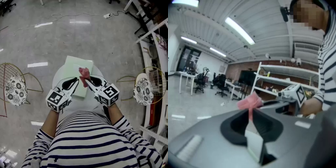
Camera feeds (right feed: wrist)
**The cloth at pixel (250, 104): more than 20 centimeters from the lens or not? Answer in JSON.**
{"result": false}

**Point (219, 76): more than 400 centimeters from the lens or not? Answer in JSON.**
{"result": false}

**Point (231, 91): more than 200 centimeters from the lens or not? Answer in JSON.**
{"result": true}

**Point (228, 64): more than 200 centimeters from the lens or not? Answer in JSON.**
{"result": true}

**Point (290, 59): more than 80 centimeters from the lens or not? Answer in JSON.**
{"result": true}

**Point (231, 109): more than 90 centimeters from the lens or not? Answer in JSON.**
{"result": true}

